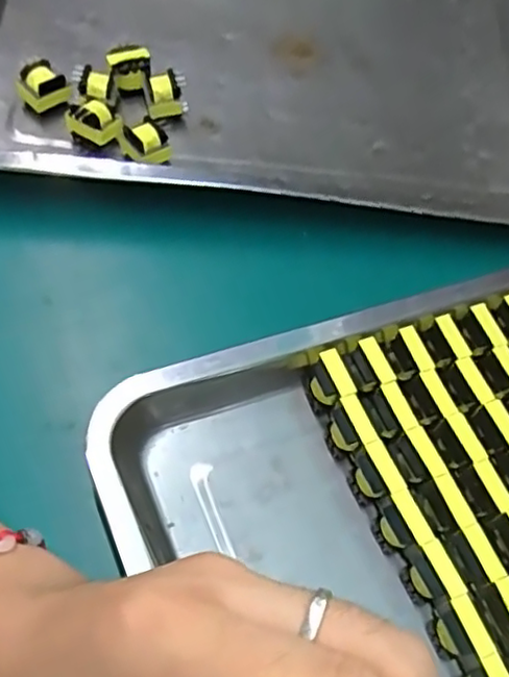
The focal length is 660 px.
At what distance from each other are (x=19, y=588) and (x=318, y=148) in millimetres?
314

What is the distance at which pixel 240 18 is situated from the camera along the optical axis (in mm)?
478

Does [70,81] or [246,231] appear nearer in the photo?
[246,231]

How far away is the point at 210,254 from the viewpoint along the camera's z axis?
0.357 m

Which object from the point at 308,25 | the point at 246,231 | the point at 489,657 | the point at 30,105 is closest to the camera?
the point at 489,657

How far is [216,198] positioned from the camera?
35.9cm

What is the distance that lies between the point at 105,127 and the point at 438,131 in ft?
0.655

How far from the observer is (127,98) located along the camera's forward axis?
16.79 inches

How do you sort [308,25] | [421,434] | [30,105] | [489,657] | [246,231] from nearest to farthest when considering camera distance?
1. [489,657]
2. [421,434]
3. [246,231]
4. [30,105]
5. [308,25]

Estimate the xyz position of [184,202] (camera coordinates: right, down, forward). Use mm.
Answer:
(-36, -66, 358)

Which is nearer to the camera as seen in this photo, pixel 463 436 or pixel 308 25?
pixel 463 436

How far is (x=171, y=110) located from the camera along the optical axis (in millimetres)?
411

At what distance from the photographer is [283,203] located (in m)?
0.358

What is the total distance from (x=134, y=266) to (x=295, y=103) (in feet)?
0.530

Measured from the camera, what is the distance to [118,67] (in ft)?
1.349

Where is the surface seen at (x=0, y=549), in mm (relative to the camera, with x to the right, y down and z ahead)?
(-80, 67, 199)

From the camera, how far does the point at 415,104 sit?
0.446 meters

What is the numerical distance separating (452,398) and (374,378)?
0.037m

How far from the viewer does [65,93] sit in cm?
40.1

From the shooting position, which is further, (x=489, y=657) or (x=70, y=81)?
(x=70, y=81)

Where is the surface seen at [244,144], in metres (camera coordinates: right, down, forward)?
(-0.005, -0.108, 0.411)

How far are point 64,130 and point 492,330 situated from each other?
0.839ft

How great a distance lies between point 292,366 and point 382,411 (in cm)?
4.8
